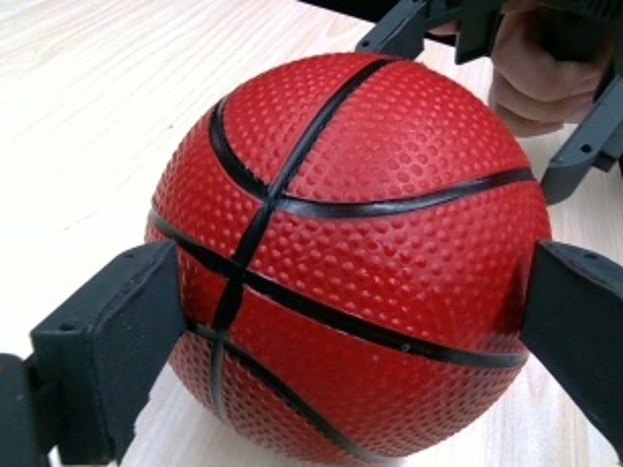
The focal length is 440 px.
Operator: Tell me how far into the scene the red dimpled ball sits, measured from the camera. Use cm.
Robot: 8.3 cm
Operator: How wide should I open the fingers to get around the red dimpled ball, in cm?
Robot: 8.3 cm
